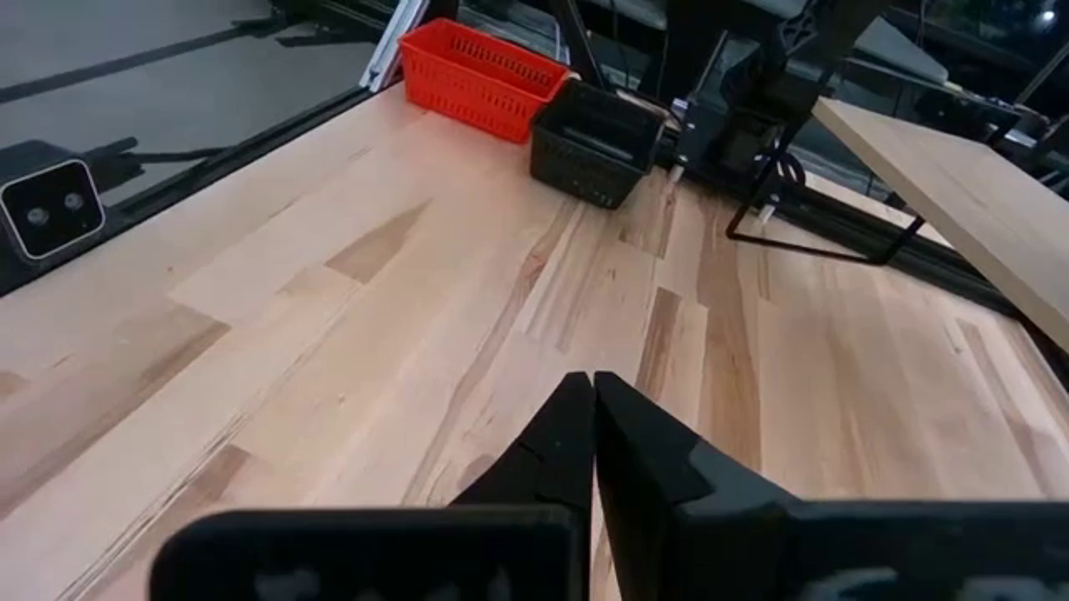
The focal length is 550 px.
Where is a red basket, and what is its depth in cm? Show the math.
Position in the image: (476, 77)
Edges: (401, 49), (544, 105)
Size in pixels = √((544 - 401)² + (105 - 49)²) = 154 px
Actual size ≈ 14.6 cm
Distance = focal length · actual size / size in pixels = 550 · 14.6 / 154 = 52.1 cm
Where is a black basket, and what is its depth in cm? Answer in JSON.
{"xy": [595, 132], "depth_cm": 58.6}
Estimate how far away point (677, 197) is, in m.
0.565
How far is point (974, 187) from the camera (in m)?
0.382
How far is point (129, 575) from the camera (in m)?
0.200
